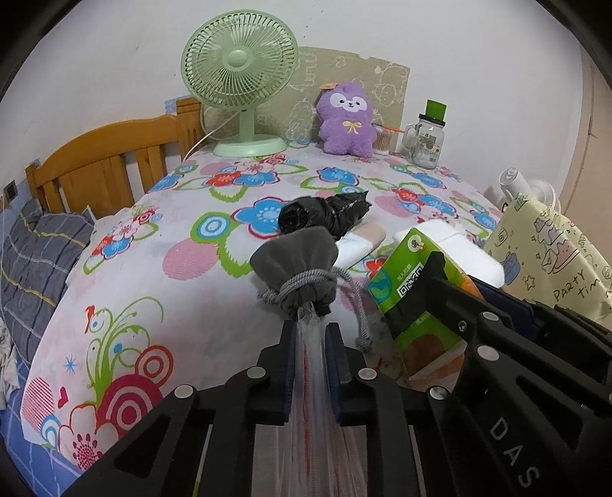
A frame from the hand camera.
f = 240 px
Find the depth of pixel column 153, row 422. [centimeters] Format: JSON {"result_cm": 4.8}
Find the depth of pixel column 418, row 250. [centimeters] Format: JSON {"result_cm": 12.4}
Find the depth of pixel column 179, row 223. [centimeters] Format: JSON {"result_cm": 23.8}
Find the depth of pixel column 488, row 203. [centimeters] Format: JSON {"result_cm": 41.2}
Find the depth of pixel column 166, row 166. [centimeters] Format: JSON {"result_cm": 57.9}
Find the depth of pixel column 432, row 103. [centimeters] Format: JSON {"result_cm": 41.1}
